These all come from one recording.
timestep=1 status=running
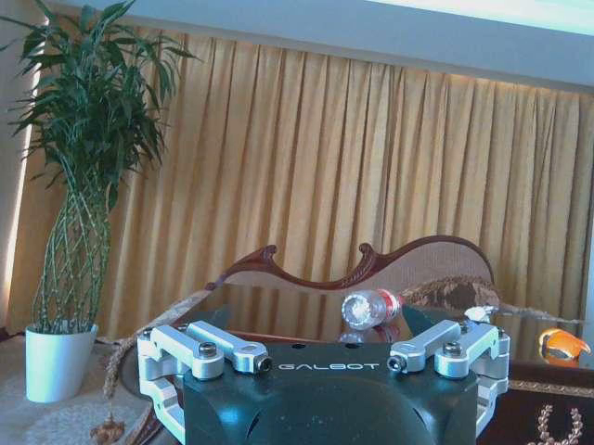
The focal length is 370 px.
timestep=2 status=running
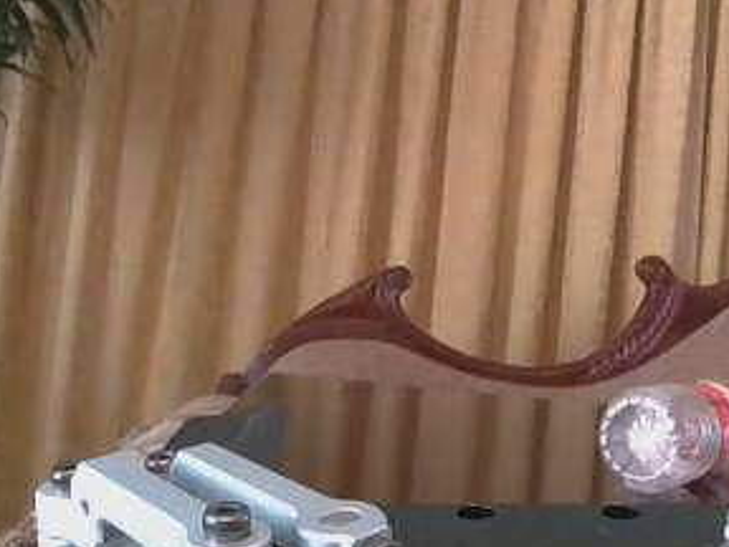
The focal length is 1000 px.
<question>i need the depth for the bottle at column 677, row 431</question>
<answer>roughly 2.0 ft</answer>
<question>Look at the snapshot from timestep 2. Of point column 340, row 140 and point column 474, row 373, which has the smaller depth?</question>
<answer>point column 474, row 373</answer>
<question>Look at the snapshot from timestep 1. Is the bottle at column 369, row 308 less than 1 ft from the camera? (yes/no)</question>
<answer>no</answer>
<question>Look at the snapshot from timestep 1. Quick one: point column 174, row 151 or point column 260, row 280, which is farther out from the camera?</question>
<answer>point column 174, row 151</answer>
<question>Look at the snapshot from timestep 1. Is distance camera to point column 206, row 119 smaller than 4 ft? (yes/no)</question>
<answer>no</answer>
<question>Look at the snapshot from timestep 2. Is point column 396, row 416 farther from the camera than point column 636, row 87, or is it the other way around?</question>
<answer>point column 636, row 87</answer>
